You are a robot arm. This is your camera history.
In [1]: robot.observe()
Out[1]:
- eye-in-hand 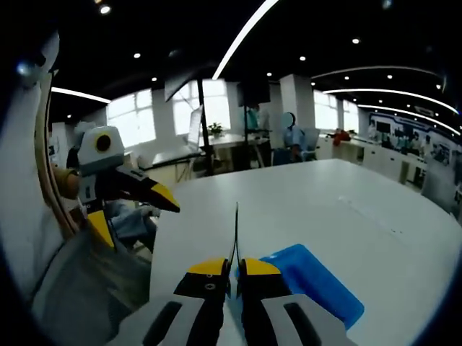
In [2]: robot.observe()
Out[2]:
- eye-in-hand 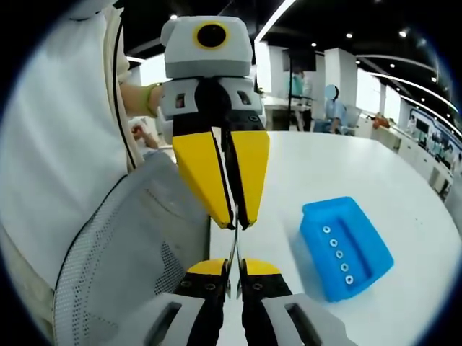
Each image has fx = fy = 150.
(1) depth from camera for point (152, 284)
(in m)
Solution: 0.15 m
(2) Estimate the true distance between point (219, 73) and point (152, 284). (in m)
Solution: 0.26 m
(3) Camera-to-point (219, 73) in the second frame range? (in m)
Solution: 0.11 m
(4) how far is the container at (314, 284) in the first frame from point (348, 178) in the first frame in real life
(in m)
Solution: 0.63 m
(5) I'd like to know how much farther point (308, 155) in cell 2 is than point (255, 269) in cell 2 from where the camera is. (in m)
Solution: 0.41 m
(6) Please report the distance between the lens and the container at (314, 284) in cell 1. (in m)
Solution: 0.18 m
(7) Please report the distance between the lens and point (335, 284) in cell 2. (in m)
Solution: 0.13 m
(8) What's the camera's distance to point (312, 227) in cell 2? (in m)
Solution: 0.21 m
